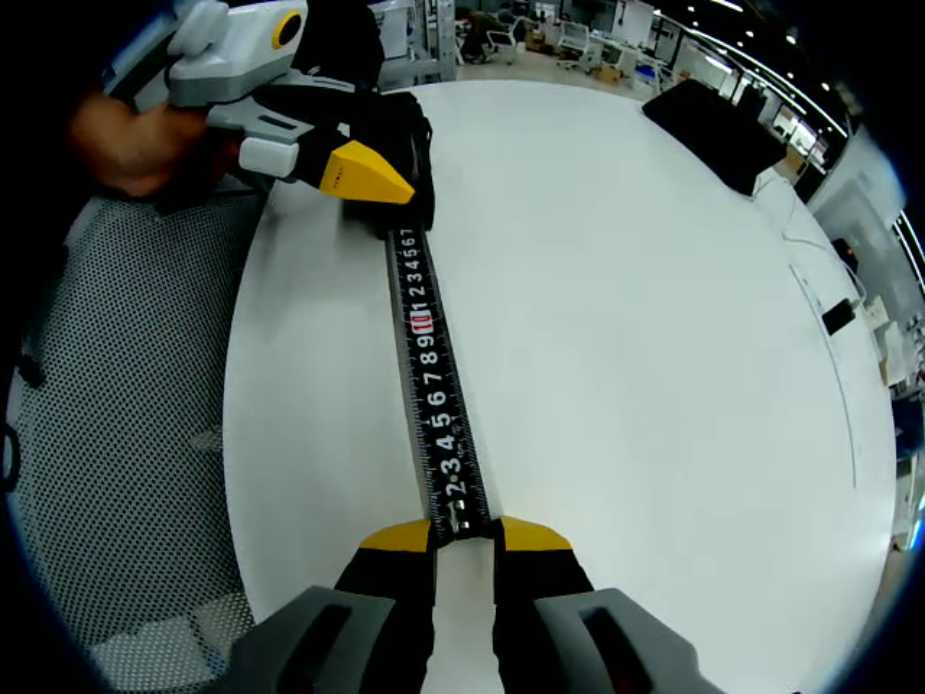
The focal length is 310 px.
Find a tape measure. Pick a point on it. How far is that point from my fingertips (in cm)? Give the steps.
Where the fingertips would meet: at (475, 506), depth ≈ 12.5 cm
Tape measure: at (438, 420), depth ≈ 12.2 cm
Ahead = object depth - fingertip depth = 12.2 - 12.5 = -0.3 cm
Right of the fingertips ≈ -1.5 cm
Down from the fingertips ≈ -4.0 cm
Total distance = sqrt(ahead^2 + right^2 + down^2) = sqrt((-0.3)^2 + (-1.5)^2 + (-4.0)^2) = 4.3 cm
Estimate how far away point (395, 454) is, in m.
0.138
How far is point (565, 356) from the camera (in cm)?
15.6
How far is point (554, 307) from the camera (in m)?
0.166
